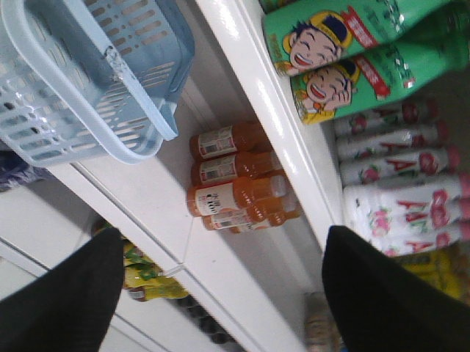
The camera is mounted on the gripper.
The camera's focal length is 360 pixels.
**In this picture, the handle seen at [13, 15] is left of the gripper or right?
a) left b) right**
a

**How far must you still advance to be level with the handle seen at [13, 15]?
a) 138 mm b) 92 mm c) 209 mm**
c

